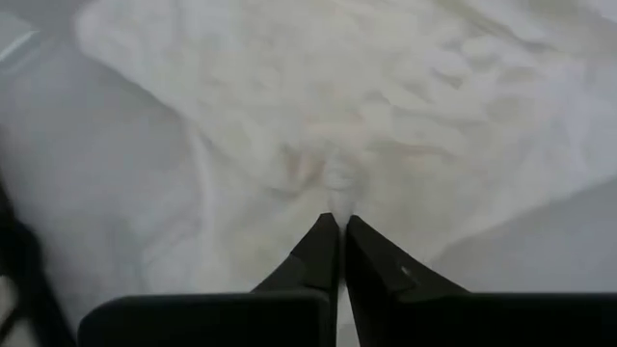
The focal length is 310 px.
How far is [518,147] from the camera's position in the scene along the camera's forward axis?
15.0 cm

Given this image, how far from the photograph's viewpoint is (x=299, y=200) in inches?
6.42

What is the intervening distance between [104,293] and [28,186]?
3.18 inches

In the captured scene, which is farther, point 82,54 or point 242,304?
point 82,54

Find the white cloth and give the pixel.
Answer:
(335, 185)

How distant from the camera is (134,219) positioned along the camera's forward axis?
0.173 metres

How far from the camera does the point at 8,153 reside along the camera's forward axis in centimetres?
18.8

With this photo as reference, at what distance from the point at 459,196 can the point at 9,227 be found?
248 mm

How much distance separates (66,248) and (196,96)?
115 millimetres

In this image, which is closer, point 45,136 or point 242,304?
point 242,304

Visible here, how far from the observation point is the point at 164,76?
0.177 meters

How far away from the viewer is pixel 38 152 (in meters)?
0.185

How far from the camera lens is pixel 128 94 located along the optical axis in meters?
0.182

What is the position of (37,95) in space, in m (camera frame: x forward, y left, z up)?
(0.189, 0.168, 0.049)

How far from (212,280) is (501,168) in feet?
0.514

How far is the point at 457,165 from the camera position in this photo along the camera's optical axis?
0.505 feet

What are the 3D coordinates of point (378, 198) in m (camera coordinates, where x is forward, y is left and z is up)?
(0.159, -0.034, -0.011)
